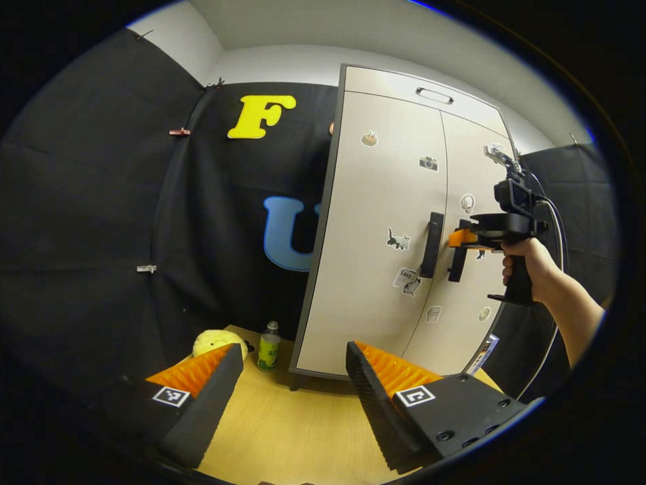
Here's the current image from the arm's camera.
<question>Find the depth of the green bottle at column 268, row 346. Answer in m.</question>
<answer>0.553</answer>
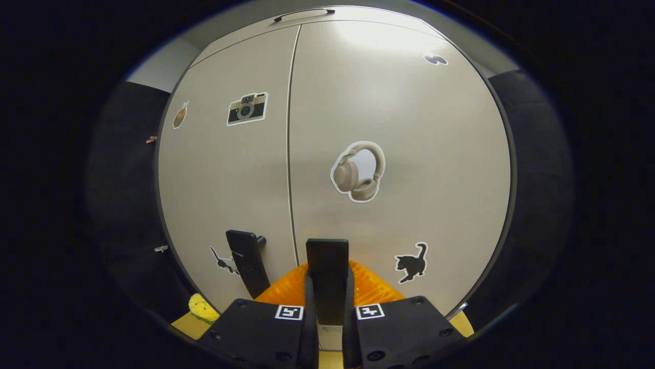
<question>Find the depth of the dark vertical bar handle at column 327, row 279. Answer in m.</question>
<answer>0.103</answer>
